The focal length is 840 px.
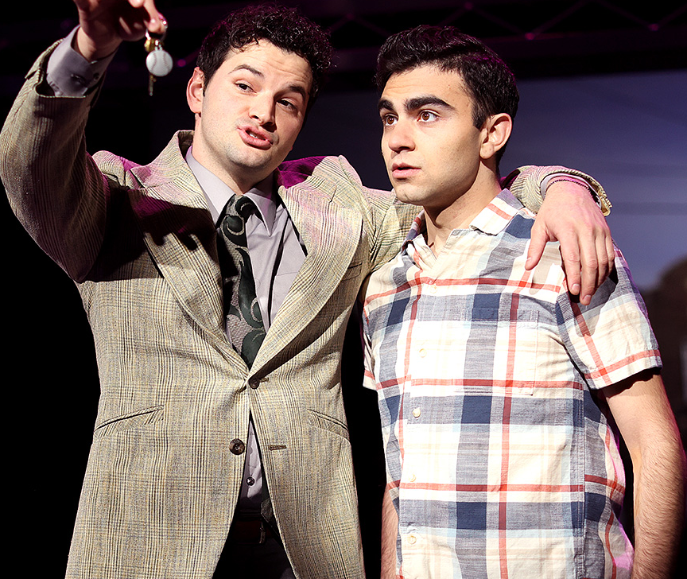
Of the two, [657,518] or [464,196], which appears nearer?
[657,518]

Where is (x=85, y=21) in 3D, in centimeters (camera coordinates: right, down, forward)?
(-40, -42, 131)

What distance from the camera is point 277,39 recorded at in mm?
1864

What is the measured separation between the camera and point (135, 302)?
1.63m

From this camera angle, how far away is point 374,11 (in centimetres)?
311

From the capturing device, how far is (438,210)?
5.77ft

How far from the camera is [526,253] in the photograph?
158 centimetres

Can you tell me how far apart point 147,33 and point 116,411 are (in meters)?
0.71

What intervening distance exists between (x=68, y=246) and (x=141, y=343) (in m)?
0.23

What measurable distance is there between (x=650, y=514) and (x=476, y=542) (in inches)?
11.6

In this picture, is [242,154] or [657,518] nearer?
[657,518]

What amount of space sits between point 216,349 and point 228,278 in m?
0.18

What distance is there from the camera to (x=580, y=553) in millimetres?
1447

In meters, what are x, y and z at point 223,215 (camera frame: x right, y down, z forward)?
(-0.25, -0.16, 1.78)

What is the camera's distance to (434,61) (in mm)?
1776

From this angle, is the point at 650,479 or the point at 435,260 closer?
the point at 650,479

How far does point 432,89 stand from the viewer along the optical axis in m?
1.74

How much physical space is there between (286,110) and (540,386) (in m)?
0.80

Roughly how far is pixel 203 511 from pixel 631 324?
839 millimetres

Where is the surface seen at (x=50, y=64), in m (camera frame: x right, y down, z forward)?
(-0.48, -0.37, 1.36)

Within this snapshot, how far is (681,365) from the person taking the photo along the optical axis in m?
17.3
